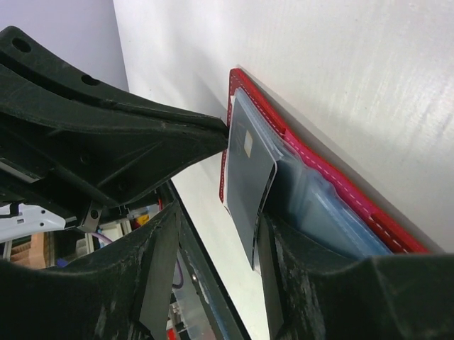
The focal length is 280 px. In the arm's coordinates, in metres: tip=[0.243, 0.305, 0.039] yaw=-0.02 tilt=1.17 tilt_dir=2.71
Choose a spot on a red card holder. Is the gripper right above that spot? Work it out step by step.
Red card holder: pixel (394, 236)
Going straight down, the gripper lands at: (242, 201)
Gap right in the picture ~ 0.078 m
Gap up in the picture ~ 0.034 m, ignoring height (the point only appears below the landing spot because of the viewpoint)
Picture right, in the arm's axes = (cos(yaw), sin(yaw)) = (cos(-0.02), sin(-0.02)) = (1.000, -0.020)
Picture up, in the arm's axes = (-sin(yaw), cos(yaw)) = (0.020, 1.000)
Move = gap right * picture right + gap up * picture up = 0.078 * (1.000, -0.020) + 0.034 * (0.020, 1.000) = (0.079, 0.032) m
Goal = tip + move = (0.243, 0.305) + (0.079, 0.032) = (0.322, 0.337) m
Length of the move = sqrt(0.079**2 + 0.032**2) = 0.085 m
Lined up (within 0.02 m)? 0.085 >= 0.02, so no
